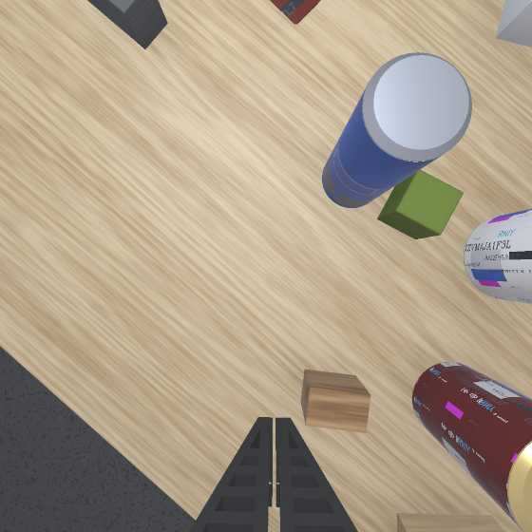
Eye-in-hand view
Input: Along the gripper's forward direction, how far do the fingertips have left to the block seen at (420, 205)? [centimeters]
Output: 13.8 centimetres
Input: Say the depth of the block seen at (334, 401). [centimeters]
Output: 24.1 centimetres
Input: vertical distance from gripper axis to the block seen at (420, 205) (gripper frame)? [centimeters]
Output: 8.5 centimetres up
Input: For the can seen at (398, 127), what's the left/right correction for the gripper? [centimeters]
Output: 5.9 centimetres right
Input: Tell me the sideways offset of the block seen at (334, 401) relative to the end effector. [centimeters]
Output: 4.7 centimetres right
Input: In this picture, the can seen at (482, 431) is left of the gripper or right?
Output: Right
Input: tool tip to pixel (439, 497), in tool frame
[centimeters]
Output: 14.9 centimetres right / 17.2 centimetres down / 13.7 centimetres forward
